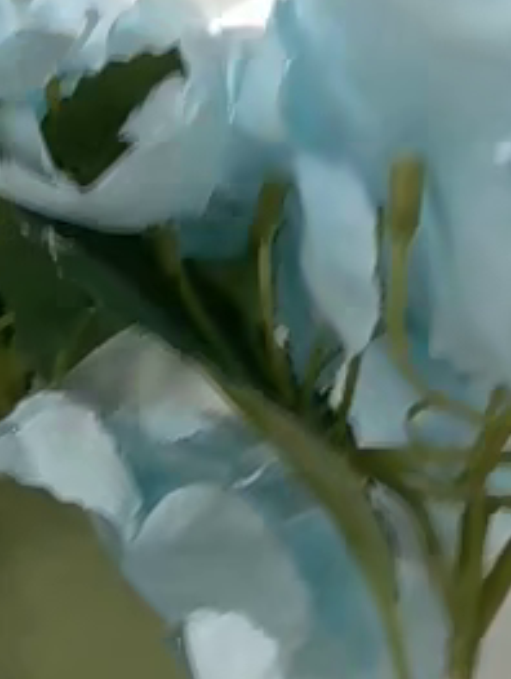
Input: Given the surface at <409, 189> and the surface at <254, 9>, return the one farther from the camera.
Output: the surface at <254, 9>
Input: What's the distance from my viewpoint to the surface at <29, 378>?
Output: 22.9 centimetres
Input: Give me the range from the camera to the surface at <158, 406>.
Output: 24.9 centimetres
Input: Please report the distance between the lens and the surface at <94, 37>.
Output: 19.3 centimetres
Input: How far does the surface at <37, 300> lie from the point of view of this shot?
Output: 20.6 centimetres
